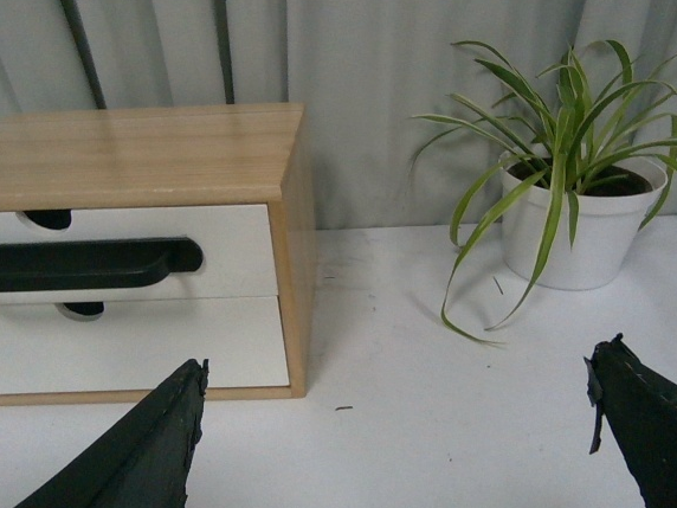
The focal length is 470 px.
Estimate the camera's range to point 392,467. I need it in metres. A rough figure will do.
Its depth is about 0.38 m.

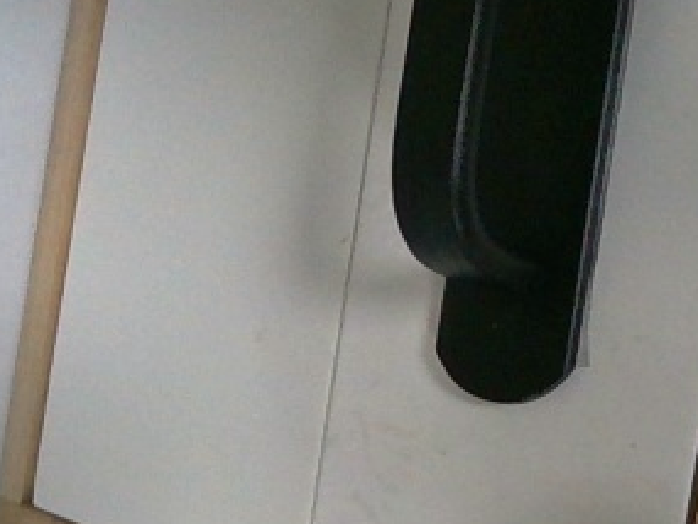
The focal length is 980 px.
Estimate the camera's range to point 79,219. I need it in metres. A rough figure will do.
Its depth is about 0.28 m.

